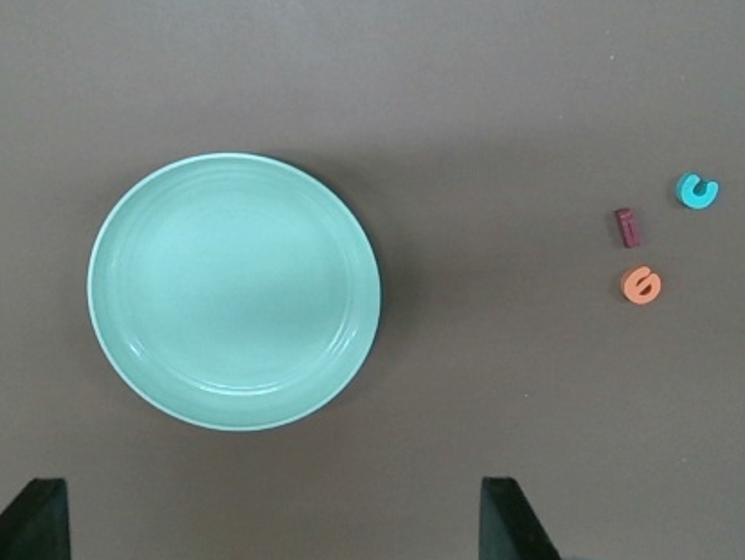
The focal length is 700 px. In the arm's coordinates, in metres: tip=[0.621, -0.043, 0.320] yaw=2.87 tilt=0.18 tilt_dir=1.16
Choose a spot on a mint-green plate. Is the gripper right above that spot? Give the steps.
Mint-green plate: pixel (233, 280)
Going straight down, the gripper lands at: (315, 200)
Offset right in the picture ≈ -0.059 m
Offset up in the picture ≈ -0.057 m
Picture right, in the arm's axes = (cos(yaw), sin(yaw)) = (cos(2.87), sin(2.87)) = (-0.963, 0.268)
Picture up, in the arm's axes = (-sin(yaw), cos(yaw)) = (-0.268, -0.963)
Move = offset right × picture right + offset up × picture up = -0.059 × (-0.963, 0.268) + (-0.057) × (-0.268, -0.963) = (0.072, 0.039) m
New position = tip + move = (0.621, -0.043) + (0.072, 0.039) = (0.693, -0.004) m
Distance to move = √(0.072² + 0.039²) = 0.082 m
Lined up (within 0.02 m)? 0.082 ≥ 0.02, so no
